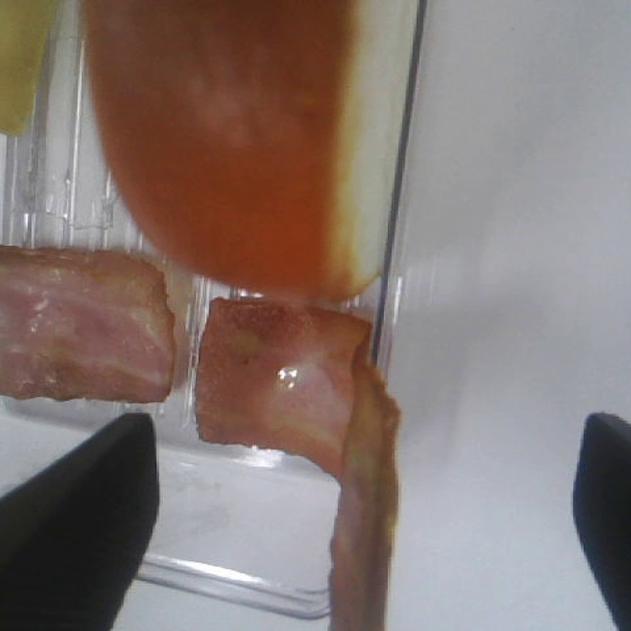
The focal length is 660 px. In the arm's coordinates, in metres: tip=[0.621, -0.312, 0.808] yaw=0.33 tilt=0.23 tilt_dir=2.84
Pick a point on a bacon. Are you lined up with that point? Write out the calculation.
Bacon: pixel (61, 325)
Where the gripper would land: (406, 352)
Error right in the image ≈ -0.099 m
Error up in the image ≈ 0.003 m
Image right, in the arm's axes = (cos(yaw), sin(yaw)) = (cos(0.33), sin(0.33)) = (0.946, 0.324)
Image up, in the arm's axes = (-sin(yaw), cos(yaw)) = (-0.324, 0.946)
Move = error right * image right + error up * image up = -0.099 * (0.946, 0.324) + 0.003 * (-0.324, 0.946) = (-0.095, -0.029) m
New position = tip + move = (0.621, -0.312) + (-0.095, -0.029) = (0.526, -0.341) m
Distance to move = sqrt((-0.095)^2 + (-0.029)^2) = 0.099 m
Lined up (within 0.02 m)? 0.099 >= 0.02, so no
